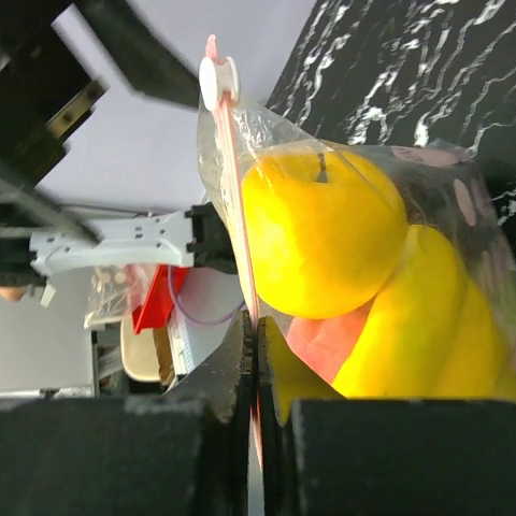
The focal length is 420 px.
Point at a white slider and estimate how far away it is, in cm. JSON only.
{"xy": [219, 80], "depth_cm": 12.8}
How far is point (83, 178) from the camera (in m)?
0.81
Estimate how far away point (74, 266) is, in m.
0.52
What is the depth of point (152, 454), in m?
0.03
